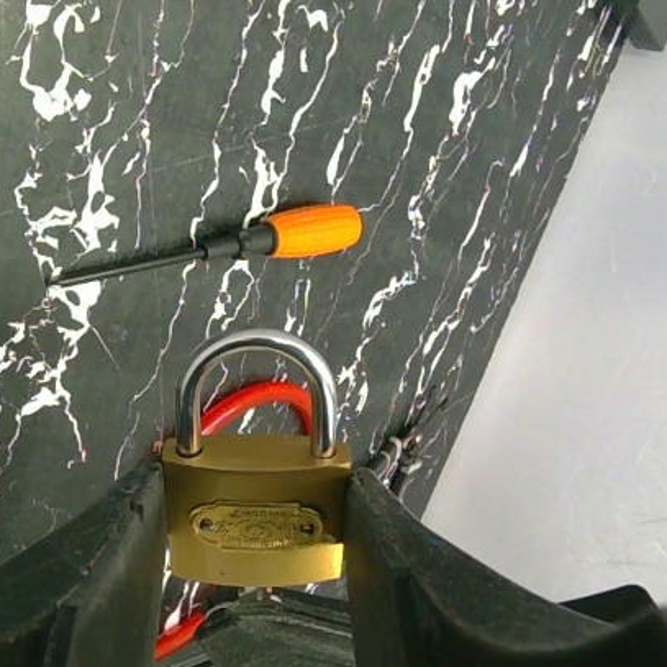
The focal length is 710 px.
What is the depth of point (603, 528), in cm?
65.9
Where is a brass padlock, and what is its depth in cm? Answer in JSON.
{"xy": [256, 484], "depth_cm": 13.3}
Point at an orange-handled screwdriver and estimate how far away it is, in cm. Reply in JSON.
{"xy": [315, 230], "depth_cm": 37.8}
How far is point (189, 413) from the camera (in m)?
0.133
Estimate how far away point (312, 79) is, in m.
0.362
